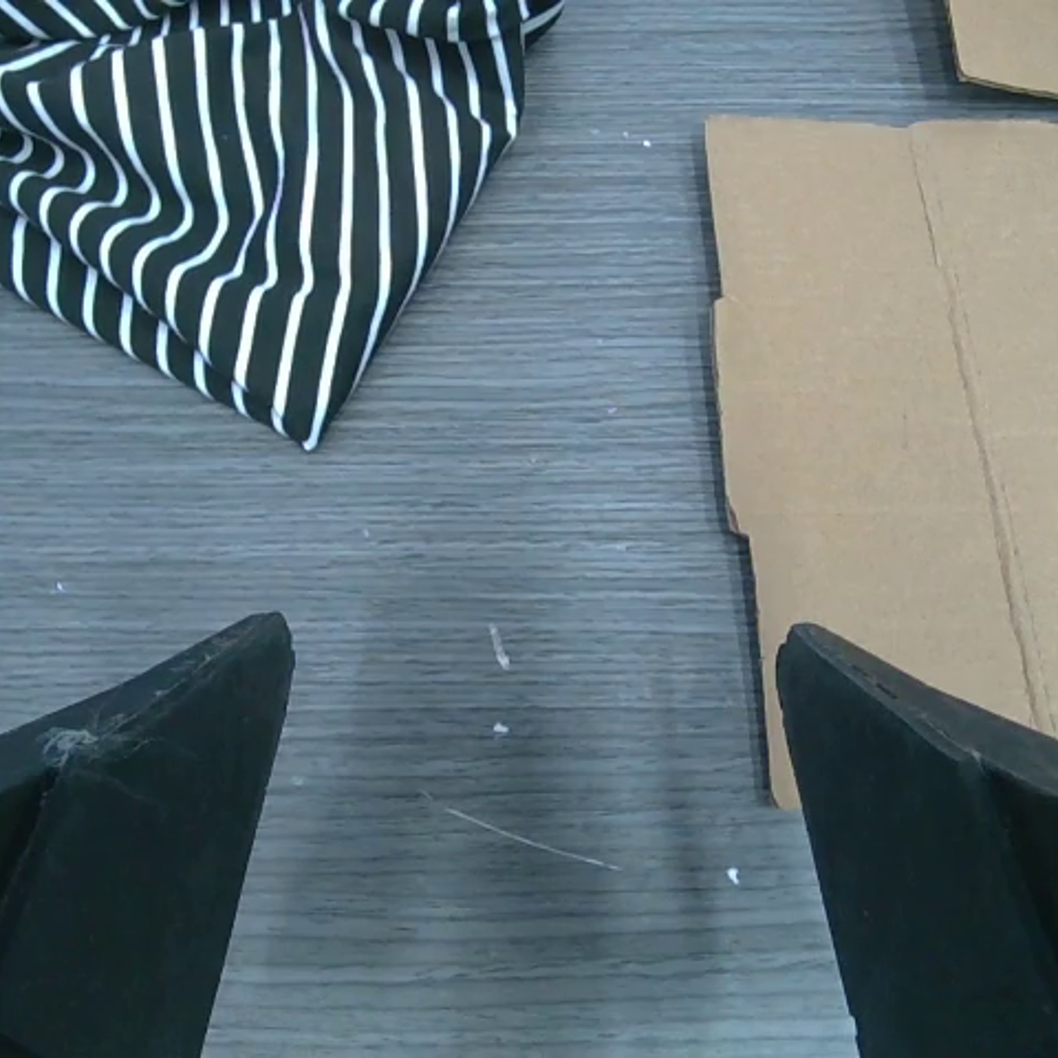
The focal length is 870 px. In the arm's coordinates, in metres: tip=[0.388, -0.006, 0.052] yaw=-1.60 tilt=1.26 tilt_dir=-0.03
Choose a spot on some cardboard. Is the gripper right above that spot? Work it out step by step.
Cardboard: at (986, 450)
Going straight down, the gripper lands at: (526, 679)
Gap right in the image ~ 0.109 m
Gap up in the image ~ 0.055 m
Image right, in the arm's axes = (cos(yaw), sin(yaw)) = (cos(-1.60), sin(-1.60)) = (-0.029, -1.000)
Image up, in the arm's axes = (-sin(yaw), cos(yaw)) = (1.000, -0.029)
Move = gap right * image right + gap up * image up = 0.109 * (-0.029, -1.000) + 0.055 * (1.000, -0.029) = (0.052, -0.111) m
Goal = tip + move = (0.388, -0.006) + (0.052, -0.111) = (0.440, -0.117) m
Length of the move = sqrt(0.052**2 + (-0.111)**2) = 0.123 m
Lined up (within 0.02 m)? 0.123 >= 0.02, so no
